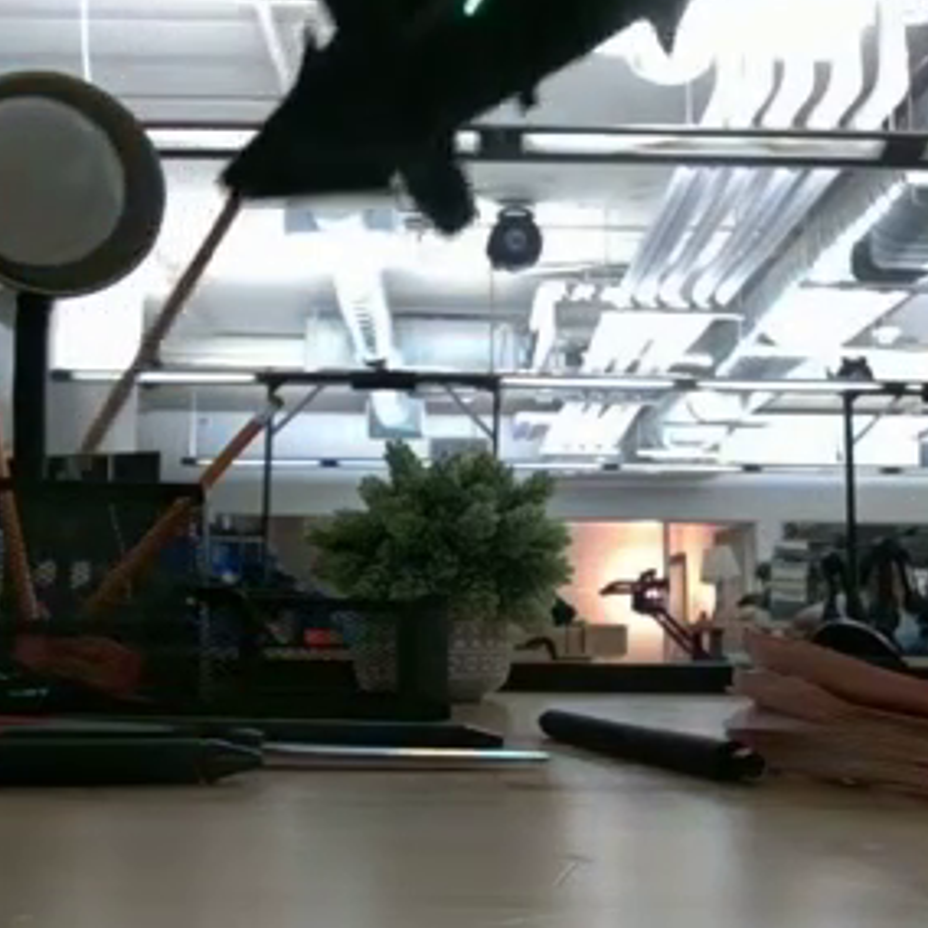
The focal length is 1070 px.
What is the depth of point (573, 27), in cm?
46.8
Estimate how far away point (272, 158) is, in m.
0.483
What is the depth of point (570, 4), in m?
0.461
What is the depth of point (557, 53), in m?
0.477
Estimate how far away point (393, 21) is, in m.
0.415
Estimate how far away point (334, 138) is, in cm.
46.8
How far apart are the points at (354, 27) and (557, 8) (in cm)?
10.6
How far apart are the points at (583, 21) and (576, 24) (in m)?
0.003
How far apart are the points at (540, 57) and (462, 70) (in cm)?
3.7
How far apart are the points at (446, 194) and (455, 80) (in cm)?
7.4
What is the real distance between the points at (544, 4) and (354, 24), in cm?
10.1
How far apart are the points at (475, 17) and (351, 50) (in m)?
0.075
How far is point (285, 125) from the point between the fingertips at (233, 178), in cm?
3.7
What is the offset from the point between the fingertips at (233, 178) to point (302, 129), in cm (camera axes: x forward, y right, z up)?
-2.1, 3.5, 1.5
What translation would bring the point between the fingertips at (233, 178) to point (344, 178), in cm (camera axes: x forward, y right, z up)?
-0.1, 5.2, 0.0
